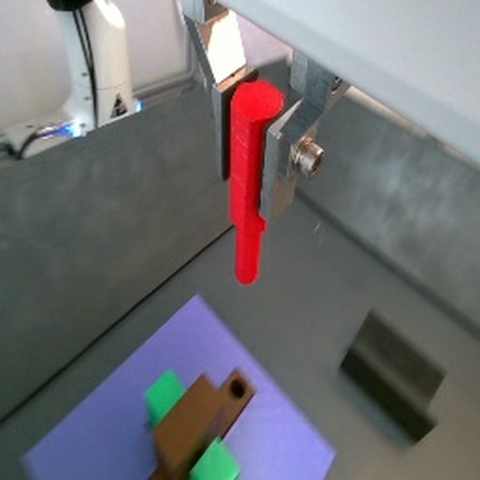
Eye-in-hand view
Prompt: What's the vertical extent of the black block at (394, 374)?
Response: Around 49 millimetres.

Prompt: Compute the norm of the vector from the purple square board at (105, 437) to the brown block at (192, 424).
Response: Around 120 millimetres.

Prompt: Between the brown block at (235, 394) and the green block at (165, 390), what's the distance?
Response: Around 101 millimetres.

